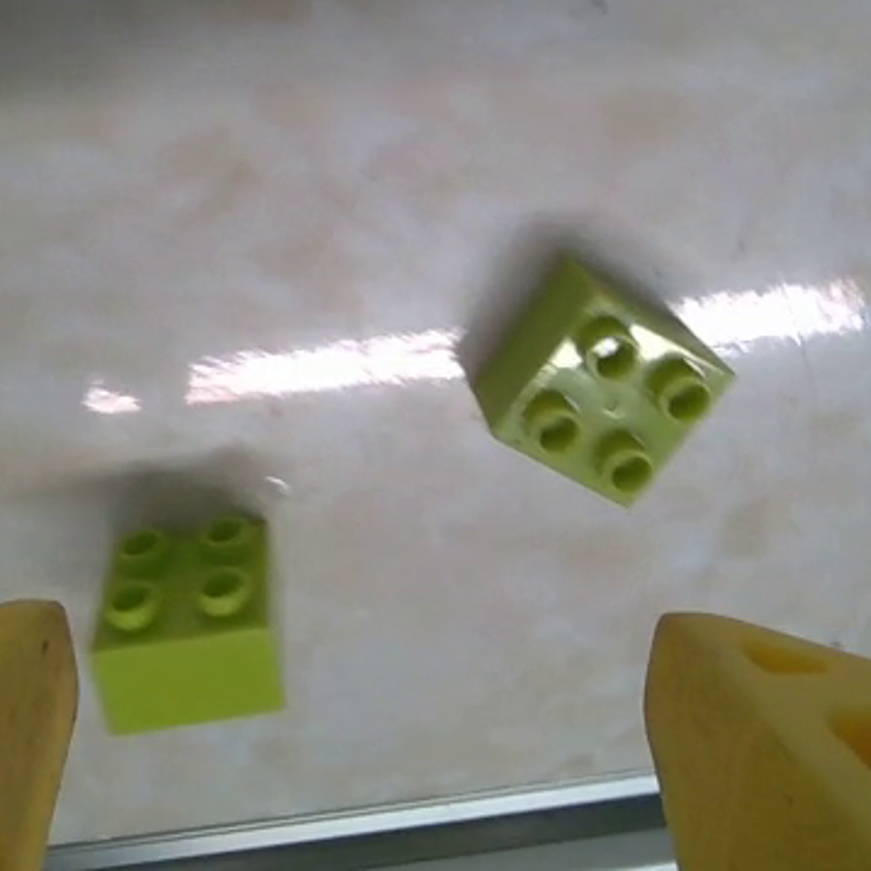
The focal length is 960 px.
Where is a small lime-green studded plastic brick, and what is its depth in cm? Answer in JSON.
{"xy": [186, 650], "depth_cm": 16.2}
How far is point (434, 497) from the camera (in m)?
0.193
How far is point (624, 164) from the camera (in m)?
0.170
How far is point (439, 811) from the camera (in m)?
0.226
